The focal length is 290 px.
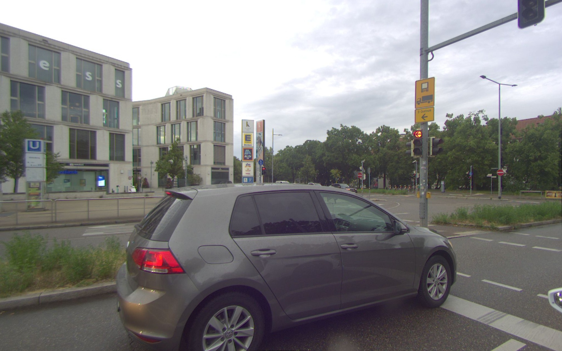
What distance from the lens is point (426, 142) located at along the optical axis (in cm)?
5361

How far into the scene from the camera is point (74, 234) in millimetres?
9030

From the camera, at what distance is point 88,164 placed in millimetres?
34106

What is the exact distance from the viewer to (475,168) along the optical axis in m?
46.9

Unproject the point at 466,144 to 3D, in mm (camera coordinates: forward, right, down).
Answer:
(46857, 29729, -5237)

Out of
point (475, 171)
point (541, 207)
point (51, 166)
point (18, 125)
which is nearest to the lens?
point (541, 207)

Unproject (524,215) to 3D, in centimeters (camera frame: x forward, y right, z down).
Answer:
(1155, 967, 145)

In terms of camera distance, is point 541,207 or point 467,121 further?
point 467,121

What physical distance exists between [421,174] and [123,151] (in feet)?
160

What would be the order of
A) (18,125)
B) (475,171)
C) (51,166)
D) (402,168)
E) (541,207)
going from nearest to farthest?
(541,207) < (18,125) < (51,166) < (475,171) < (402,168)

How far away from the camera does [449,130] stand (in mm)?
59097

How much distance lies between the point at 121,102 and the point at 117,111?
49.9 inches

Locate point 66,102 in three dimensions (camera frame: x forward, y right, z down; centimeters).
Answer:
(3267, -2456, -818)

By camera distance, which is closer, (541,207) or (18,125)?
(541,207)

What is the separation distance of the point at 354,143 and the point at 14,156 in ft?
174

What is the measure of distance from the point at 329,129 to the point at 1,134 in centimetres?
5357

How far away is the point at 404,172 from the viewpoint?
56.7 meters

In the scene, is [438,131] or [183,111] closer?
[183,111]

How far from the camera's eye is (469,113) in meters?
49.1

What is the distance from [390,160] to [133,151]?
54.6m

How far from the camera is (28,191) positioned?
1565 centimetres

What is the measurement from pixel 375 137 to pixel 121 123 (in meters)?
47.7

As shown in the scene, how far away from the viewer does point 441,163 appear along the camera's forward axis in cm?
5773
